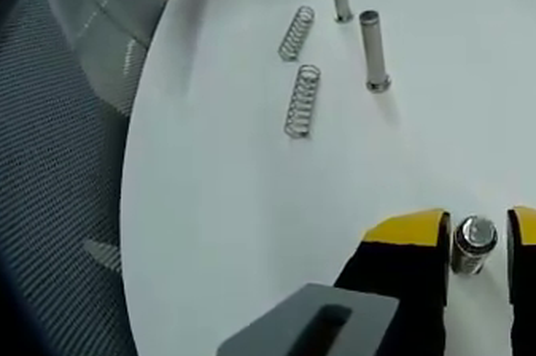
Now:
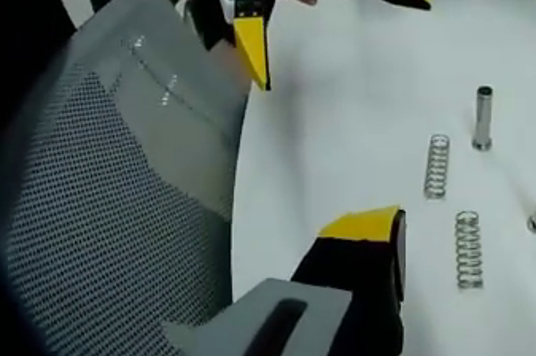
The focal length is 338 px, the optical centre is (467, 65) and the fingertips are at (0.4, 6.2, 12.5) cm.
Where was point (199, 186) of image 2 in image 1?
[111, 89]
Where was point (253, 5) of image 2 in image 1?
out of view
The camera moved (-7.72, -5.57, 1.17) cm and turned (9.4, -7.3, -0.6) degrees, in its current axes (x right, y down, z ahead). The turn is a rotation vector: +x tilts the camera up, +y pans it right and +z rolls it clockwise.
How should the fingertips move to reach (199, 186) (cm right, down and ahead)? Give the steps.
Match in image 1: (111, 89)
Lens distortion: too large to triangulate
Estimated depth ≈ 19.7 cm
Right of the camera ≈ -21.9 cm
Down from the camera ≈ 9.9 cm
From the fingertips = (right, down, depth) − fingertips = (-21.9, 9.9, 19.7) − (0.4, 6.2, 12.5) = (-22.3, 3.7, 7.2) cm
Would the fingertips close on that exact spot? no
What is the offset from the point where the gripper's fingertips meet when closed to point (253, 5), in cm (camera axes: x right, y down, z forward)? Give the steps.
Match in image 1: out of view, so can't triangulate
Estimated depth ≈ 18.6 cm
Right of the camera ≈ -13.9 cm
Down from the camera ≈ -3.9 cm
From the fingertips = (right, down, depth) − fingertips = (-13.9, -3.9, 18.6) − (0.4, 6.2, 12.5) = (-14.3, -10.1, 6.1) cm
Would the fingertips close on that exact spot? no
